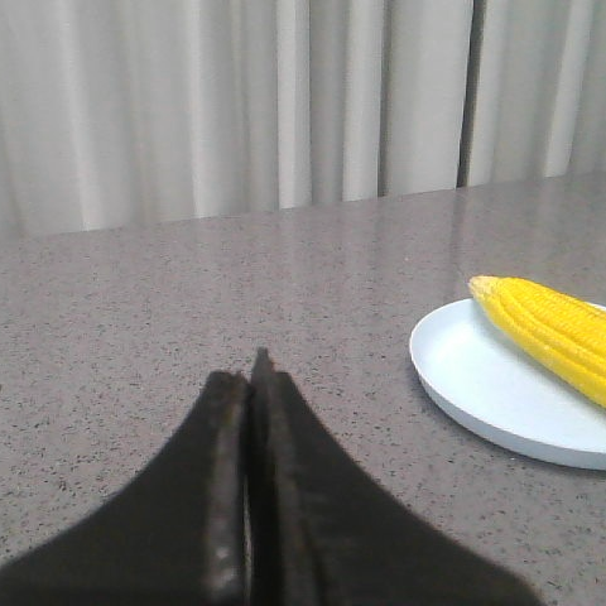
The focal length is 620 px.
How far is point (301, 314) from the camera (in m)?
0.51
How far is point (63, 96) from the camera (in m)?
0.67
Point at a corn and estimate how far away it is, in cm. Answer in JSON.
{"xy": [595, 350], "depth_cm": 37.0}
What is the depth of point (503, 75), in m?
0.79
